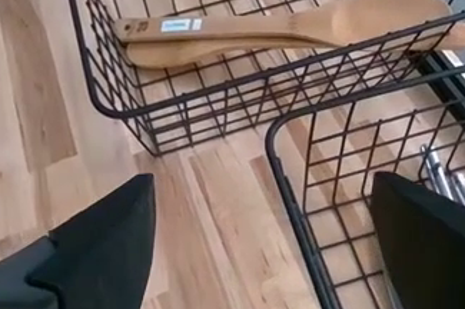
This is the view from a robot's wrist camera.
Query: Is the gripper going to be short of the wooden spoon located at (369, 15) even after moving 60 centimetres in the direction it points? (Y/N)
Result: N.
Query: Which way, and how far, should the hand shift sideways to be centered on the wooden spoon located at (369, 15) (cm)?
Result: Right 10.4 centimetres.
